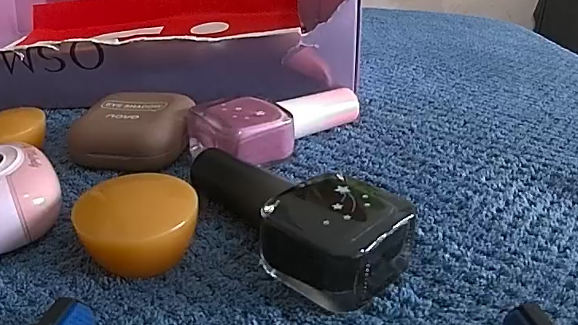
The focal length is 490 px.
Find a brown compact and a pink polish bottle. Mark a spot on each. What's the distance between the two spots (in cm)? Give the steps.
Brown compact: at (132, 131), depth ≈ 17.9 cm
Pink polish bottle: at (244, 129), depth ≈ 18.0 cm
Gap across the image ≈ 4.3 cm
Depth gap = 18.0 - 17.9 = 0.1 cm
Distance = √(gap across the image² + depth gap²) = √(4.3² + 0.1²) = 4.3 cm
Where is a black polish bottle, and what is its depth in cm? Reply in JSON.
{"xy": [337, 240], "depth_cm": 11.8}
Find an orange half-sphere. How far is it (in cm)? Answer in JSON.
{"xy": [134, 225], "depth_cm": 12.7}
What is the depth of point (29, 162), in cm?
14.3
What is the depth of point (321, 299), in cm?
12.2
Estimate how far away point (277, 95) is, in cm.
24.3
